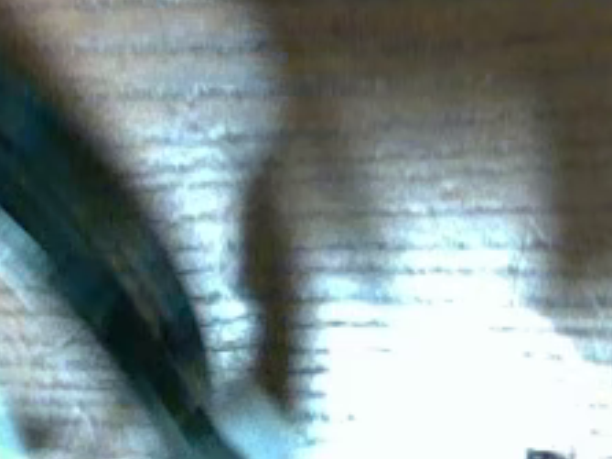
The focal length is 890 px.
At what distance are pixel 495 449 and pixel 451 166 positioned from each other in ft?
0.132

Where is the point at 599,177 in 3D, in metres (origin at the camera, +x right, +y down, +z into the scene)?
(0.035, -0.006, 0.106)

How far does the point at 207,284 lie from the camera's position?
0.122 meters

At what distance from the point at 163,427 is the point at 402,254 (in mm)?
46

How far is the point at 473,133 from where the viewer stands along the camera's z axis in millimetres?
107

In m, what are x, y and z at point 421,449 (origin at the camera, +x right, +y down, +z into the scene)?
(0.016, 0.030, 0.124)

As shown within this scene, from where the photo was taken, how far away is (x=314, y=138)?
0.366 feet

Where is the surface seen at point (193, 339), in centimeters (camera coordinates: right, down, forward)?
(-1.6, 1.6, 12.6)

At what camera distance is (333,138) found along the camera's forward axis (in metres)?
0.111

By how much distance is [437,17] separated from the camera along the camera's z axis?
104 millimetres

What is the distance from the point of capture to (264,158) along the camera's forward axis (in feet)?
0.373

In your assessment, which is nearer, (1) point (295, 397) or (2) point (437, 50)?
(2) point (437, 50)

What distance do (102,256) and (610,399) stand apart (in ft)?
0.231

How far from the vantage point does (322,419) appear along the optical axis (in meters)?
0.126

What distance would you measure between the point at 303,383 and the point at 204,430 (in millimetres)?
18

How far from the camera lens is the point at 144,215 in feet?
0.395

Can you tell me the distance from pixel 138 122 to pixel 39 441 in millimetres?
56

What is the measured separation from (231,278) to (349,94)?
0.099 ft

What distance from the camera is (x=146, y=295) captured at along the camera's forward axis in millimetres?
125
